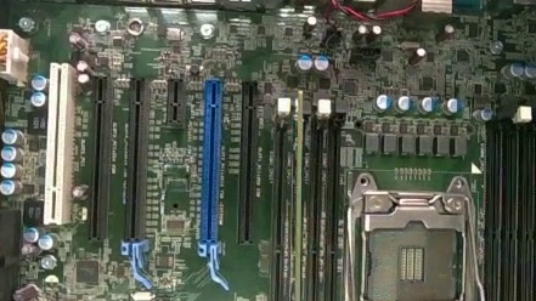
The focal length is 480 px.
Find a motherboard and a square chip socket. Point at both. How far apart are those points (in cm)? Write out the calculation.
Motherboard: pixel (231, 179), depth ≈ 27.3 cm
Square chip socket: pixel (412, 284), depth ≈ 27.6 cm
Offset in the image plane ≈ 12.1 cm
Depth offset = 27.6 − 27.3 = 0.3 cm
Distance = √(offset in the image plane² + depth offset²) = √(12.1² + 0.3²) = 12.1 cm
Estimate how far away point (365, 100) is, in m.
0.279
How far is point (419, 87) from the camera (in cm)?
28.2
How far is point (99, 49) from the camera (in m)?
0.270
